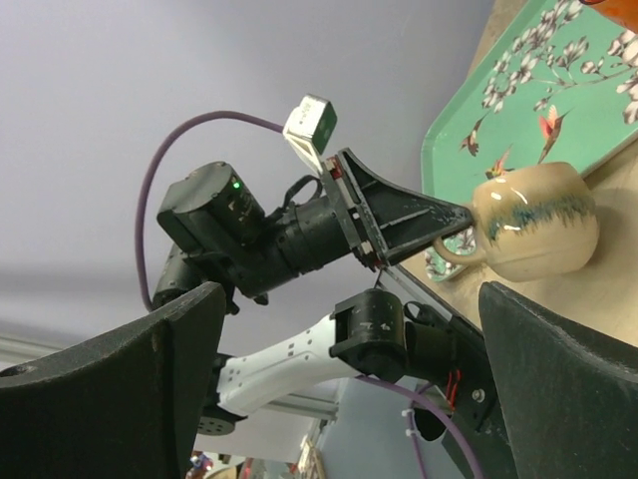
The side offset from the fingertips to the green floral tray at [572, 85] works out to 233 mm to the right.
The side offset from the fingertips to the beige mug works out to 140 mm to the right.
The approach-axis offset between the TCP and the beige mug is 133 mm.
